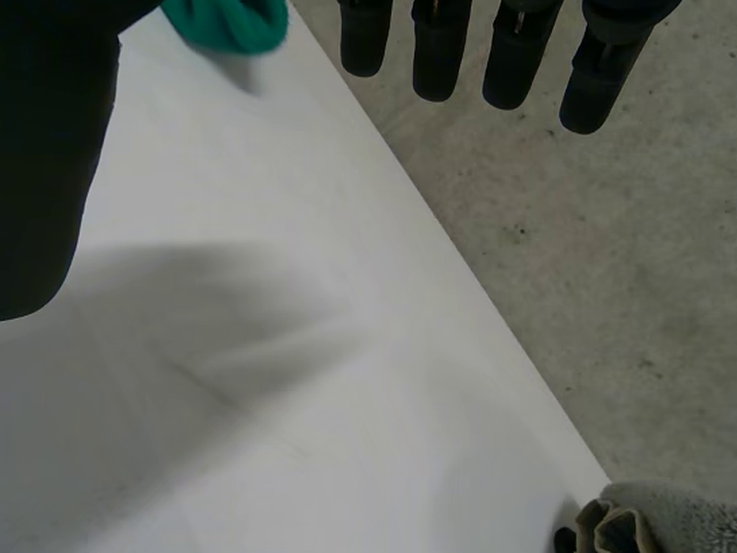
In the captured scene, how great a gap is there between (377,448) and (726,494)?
50.4 cm

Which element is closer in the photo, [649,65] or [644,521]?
[644,521]

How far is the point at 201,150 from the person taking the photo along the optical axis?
11.99 inches

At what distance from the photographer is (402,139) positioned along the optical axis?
27.32 inches

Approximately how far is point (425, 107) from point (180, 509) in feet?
1.976

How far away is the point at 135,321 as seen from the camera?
0.196 m

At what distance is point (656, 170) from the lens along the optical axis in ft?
1.906

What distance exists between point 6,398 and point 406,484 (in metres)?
0.197

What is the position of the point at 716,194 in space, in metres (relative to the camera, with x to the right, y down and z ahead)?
(0.357, -0.084, 0.561)

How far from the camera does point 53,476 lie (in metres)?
0.142

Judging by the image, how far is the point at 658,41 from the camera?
0.570 meters

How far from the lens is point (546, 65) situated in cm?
61.6

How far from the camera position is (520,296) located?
0.651m

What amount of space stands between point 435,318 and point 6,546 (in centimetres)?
36.3

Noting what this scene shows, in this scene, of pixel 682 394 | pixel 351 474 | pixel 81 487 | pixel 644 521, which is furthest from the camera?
pixel 682 394

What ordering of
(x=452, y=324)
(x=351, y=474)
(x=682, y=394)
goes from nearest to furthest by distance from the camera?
(x=351, y=474), (x=452, y=324), (x=682, y=394)

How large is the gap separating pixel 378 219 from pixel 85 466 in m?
0.363

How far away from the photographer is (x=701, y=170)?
22.22 inches

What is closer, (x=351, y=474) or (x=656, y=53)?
(x=351, y=474)

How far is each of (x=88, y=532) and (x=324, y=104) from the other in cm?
48.9

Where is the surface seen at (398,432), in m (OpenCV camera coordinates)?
(0.017, 0.089, 0.303)

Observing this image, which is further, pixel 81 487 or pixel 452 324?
pixel 452 324

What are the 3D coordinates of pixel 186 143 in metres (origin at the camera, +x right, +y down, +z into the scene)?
(-0.103, -0.076, 0.297)
